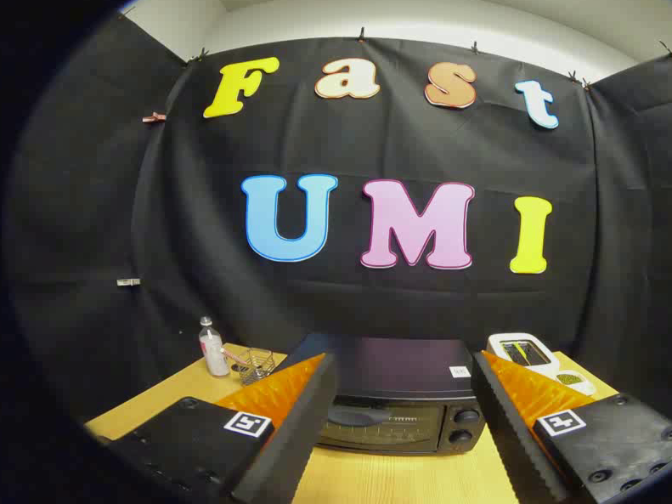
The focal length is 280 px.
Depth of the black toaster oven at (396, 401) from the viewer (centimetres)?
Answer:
31.3cm
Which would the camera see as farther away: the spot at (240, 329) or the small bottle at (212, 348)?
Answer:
the spot at (240, 329)
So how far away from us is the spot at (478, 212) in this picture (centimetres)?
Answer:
80.9cm
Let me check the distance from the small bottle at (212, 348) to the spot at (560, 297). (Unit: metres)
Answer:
1.156m
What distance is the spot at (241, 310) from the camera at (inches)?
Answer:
35.5in
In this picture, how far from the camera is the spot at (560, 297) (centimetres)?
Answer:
77.5cm
